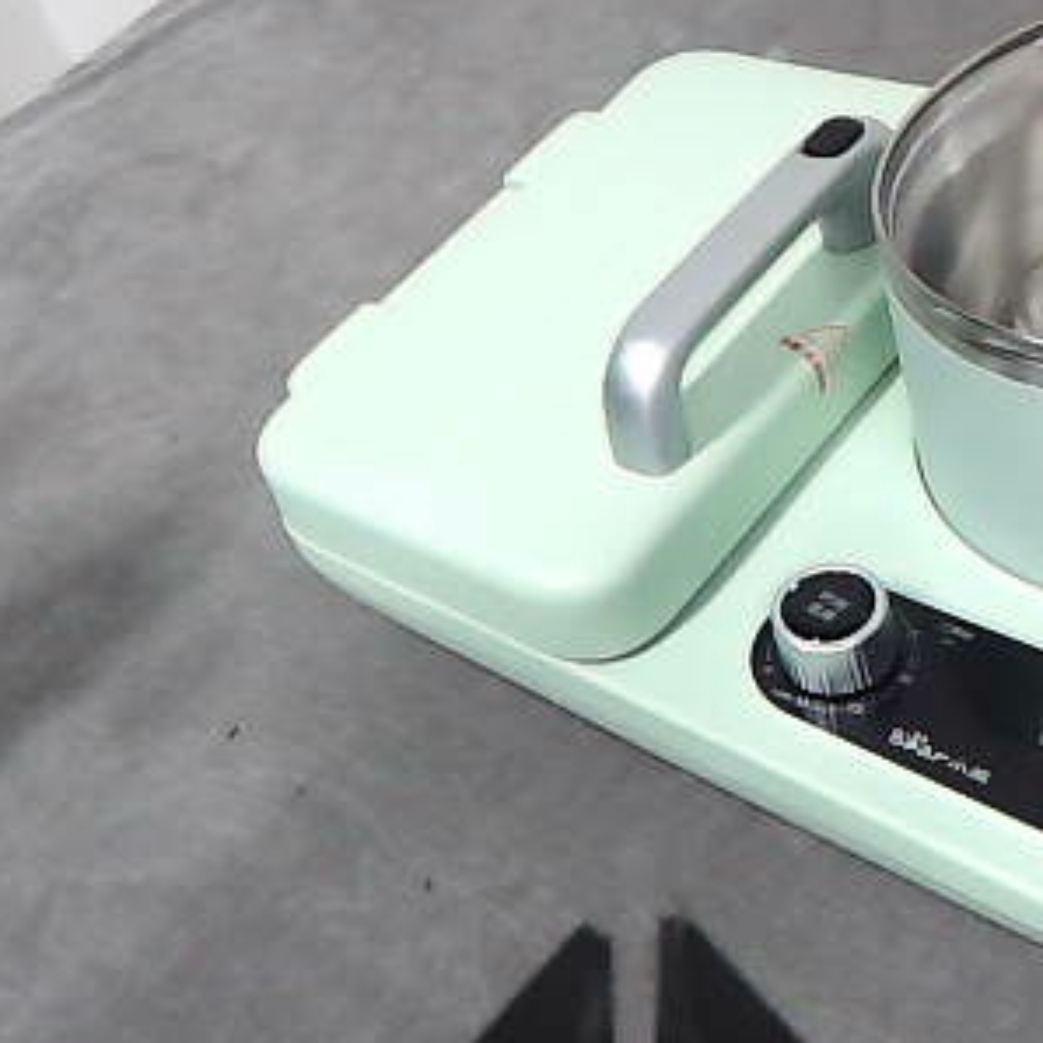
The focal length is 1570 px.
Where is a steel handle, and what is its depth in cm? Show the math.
Position in the image: (820, 183)
Edge pixels: (609, 444), (880, 128)
Span in the image = √((880 − 609)² + (444 − 128)²) = 416 px
Physical span ≈ 13.0 cm
Depth = focal length × physical span ÷ span in the image = 1570 × 13.0 ÷ 416 = 49.1 cm
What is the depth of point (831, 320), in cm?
49.0
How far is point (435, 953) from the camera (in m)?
0.477
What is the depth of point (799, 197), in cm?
47.0
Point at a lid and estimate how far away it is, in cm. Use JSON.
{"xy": [439, 463], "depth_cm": 48.9}
